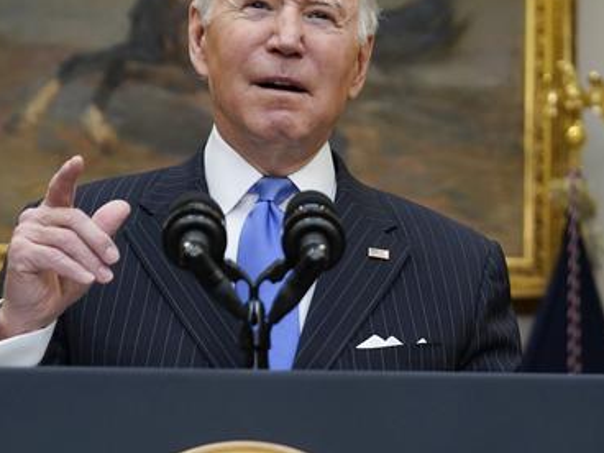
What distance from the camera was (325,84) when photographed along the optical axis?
2323 mm

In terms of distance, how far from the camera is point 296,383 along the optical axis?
164cm

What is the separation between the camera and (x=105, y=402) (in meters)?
1.64

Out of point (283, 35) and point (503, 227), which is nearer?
point (283, 35)

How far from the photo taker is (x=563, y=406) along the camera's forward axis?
1.68 metres

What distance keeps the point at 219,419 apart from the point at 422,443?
16cm

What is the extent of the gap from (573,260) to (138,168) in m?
1.42

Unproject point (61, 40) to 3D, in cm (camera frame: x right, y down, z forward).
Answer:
(-79, -61, 704)

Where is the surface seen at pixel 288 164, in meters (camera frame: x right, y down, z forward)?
(-0.02, -0.07, 2.33)

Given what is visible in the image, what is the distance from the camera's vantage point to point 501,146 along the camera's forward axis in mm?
7034

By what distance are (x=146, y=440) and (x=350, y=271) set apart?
0.61 meters

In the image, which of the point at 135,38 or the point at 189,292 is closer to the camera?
the point at 189,292

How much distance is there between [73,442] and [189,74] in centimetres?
543

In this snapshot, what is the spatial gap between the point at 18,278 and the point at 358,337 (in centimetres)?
38

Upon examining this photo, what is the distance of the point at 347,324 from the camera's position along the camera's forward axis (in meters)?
2.13

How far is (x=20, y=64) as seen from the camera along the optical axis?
23.0 feet

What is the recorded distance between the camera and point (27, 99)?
7005 mm

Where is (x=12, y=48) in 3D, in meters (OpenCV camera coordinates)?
(-0.95, -0.58, 7.03)

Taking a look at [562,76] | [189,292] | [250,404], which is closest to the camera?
[250,404]

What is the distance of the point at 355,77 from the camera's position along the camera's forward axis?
2430 mm

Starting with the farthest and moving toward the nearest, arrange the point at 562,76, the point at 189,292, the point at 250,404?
the point at 562,76
the point at 189,292
the point at 250,404

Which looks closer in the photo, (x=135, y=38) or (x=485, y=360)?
(x=485, y=360)

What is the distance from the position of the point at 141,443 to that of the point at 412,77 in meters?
5.52
